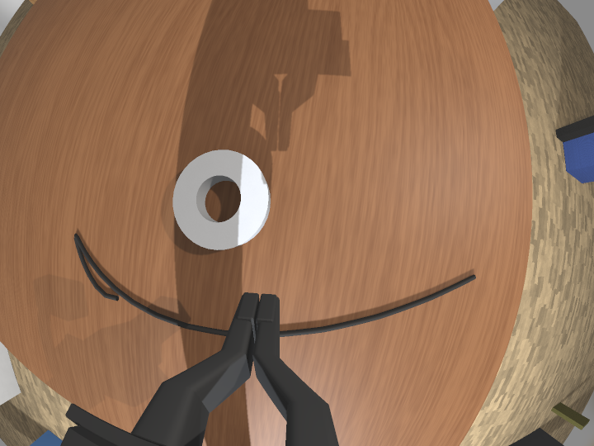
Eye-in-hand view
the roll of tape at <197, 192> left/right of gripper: Left.
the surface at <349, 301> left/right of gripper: Right.
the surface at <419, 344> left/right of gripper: Right.
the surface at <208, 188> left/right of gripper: Left.
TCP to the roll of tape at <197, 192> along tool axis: 7.4 cm.
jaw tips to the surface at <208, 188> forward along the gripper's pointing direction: 9.1 cm.
